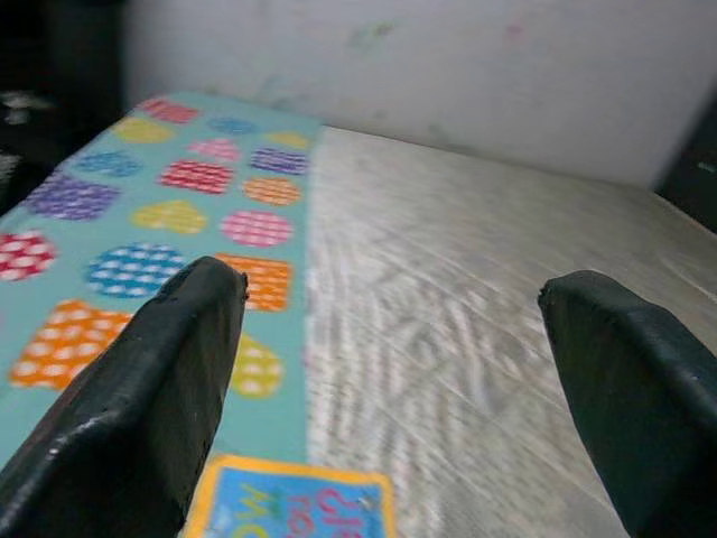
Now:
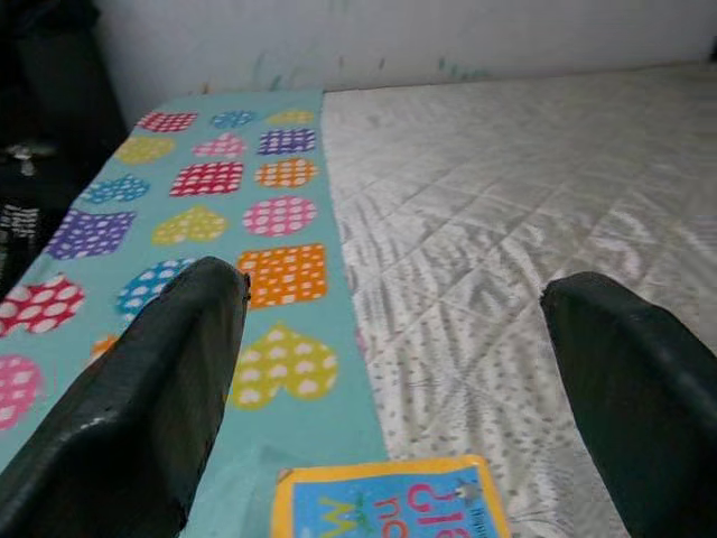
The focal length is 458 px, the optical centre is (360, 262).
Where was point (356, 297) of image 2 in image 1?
[310, 319]
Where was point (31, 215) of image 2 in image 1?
[9, 162]
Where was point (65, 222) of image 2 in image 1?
[47, 181]
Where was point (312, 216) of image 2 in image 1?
[286, 236]
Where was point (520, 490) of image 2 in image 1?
[411, 510]
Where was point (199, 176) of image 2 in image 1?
[189, 171]
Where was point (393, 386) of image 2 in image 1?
[325, 402]
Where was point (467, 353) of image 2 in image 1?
[395, 389]
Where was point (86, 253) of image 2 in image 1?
[63, 216]
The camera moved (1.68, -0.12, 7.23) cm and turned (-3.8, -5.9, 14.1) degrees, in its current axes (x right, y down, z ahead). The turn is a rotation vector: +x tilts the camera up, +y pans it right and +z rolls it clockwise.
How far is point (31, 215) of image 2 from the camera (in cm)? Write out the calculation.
In image 1: (9, 162)
Lens distortion: small
Corrected for the turn = (9, 162) rotated by (3.8, 5.9, -14.1) degrees = (59, 217)
Parallax in x = 59 − 31 = 28 px
Pixels from centre = 59 − 360 = -301 px
Depth = (focal length × move right − pixels from centre × move ahead) ÷ parallax = (458 × 1.68 − (-301) × 7.23) ÷ 28 = (769.44 − (-2176.23)) ÷ 28 = 2945.67 ÷ 28 = 105.2 cm
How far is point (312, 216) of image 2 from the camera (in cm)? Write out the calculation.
In image 1: (286, 236)
Lens distortion: small
Corrected for the turn = (286, 236) rotated by (3.8, 5.9, -14.1) degrees = (325, 219)
Parallax in x = 325 − 312 = 13 px
Pixels from centre = 325 − 360 = -35 px
Depth = (focal length × move right − pixels from centre × move ahead) ÷ parallax = (458 × 1.68 − (-35) × 7.23) ÷ 13 = (769.44 − (-253.05)) ÷ 13 = 1022.49 ÷ 13 = 78.7 cm
